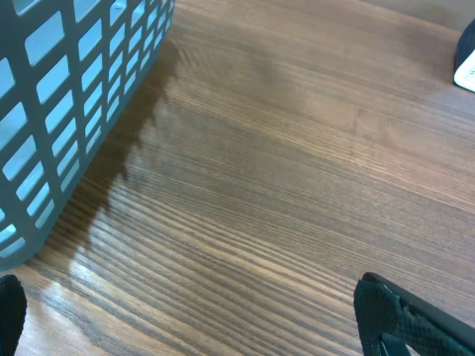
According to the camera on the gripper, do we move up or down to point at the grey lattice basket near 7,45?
up
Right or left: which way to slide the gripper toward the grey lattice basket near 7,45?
left
